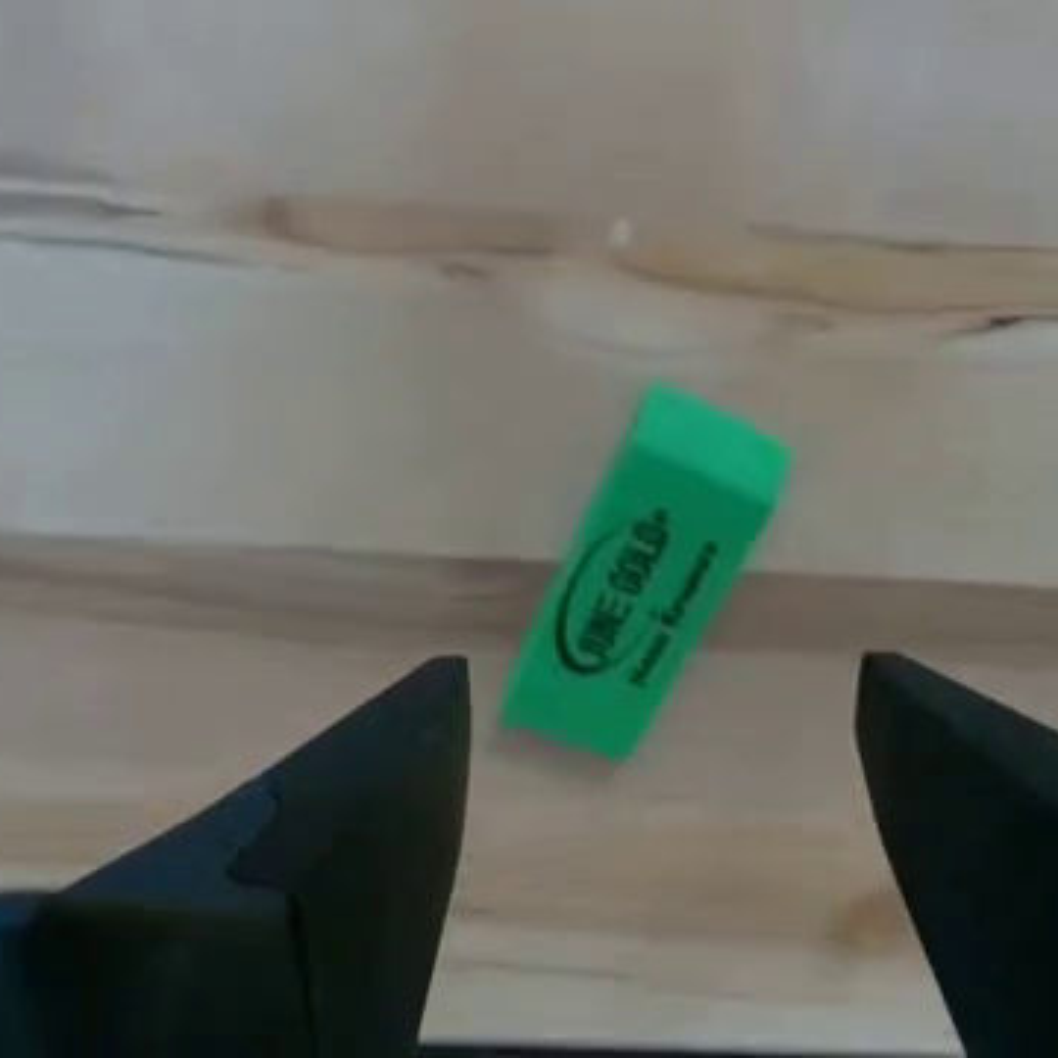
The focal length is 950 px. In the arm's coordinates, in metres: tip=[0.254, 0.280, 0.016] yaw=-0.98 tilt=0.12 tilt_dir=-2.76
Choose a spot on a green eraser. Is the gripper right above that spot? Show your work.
Green eraser: pixel (689, 495)
Going straight down, the gripper lands at: (669, 621)
Offset right in the image ≈ 0.002 m
Offset up in the image ≈ 0.017 m
Image right, in the arm's axes = (cos(yaw), sin(yaw)) = (cos(-0.98), sin(-0.98)) = (0.557, -0.830)
Image up, in the arm's axes = (-sin(yaw), cos(yaw)) = (0.830, 0.557)
Move = offset right · image right + offset up · image up = 0.002 · (0.557, -0.830) + 0.017 · (0.830, 0.557) = (0.015, 0.008) m
Goal = tip + move = (0.254, 0.280) + (0.015, 0.008) = (0.269, 0.288) m
Distance to move = √(0.015² + 0.008²) = 0.017 m
Lined up (within 0.02 m)? 0.017 < 0.02, so yes
